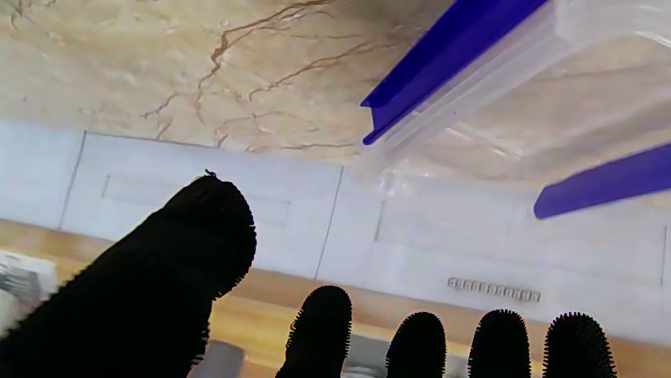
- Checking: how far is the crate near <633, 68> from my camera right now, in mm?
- 216 millimetres.
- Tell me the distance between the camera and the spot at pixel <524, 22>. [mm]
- 150 millimetres.
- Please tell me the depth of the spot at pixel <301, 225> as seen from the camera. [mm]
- 457 millimetres.
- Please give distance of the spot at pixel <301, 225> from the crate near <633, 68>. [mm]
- 320 millimetres.
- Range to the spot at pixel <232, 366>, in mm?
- 404 millimetres.
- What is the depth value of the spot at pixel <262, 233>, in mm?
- 469 millimetres.
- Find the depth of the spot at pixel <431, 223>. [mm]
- 411 millimetres.
